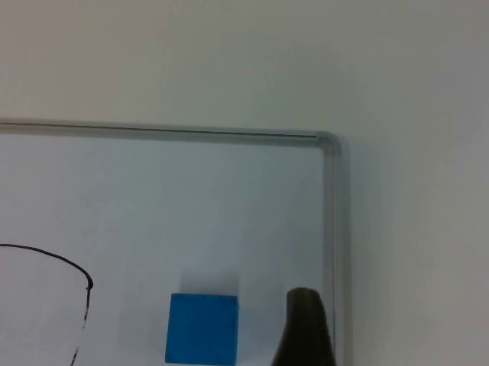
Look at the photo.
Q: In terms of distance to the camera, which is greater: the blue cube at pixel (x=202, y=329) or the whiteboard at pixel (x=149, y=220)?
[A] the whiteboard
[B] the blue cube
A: A
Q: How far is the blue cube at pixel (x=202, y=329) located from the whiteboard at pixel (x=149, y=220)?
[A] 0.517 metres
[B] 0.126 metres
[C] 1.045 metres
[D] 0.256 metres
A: B
